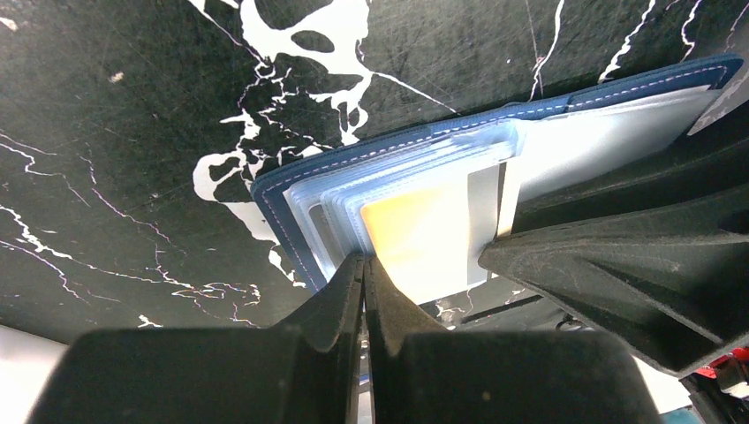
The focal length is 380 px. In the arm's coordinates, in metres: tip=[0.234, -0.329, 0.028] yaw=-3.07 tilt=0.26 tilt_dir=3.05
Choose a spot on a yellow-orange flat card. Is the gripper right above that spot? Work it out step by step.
Yellow-orange flat card: pixel (424, 238)
Spot straight below the gripper: (353, 235)
Offset right in the image ≈ 0.024 m
Offset up in the image ≈ 0.009 m
Image right, in the arm's axes = (cos(yaw), sin(yaw)) = (cos(-3.07), sin(-3.07)) = (-0.997, -0.072)
Image up, in the arm's axes = (-sin(yaw), cos(yaw)) = (0.072, -0.997)
Move = offset right × image right + offset up × image up = 0.024 × (-0.997, -0.072) + 0.009 × (0.072, -0.997) = (-0.023, -0.011) m
New position = tip + move = (0.234, -0.329) + (-0.023, -0.011) = (0.211, -0.340) m
Length of the move = √((-0.023)² + (-0.011)²) = 0.025 m
Lined up (within 0.02 m)? 0.025 ≥ 0.02, so no
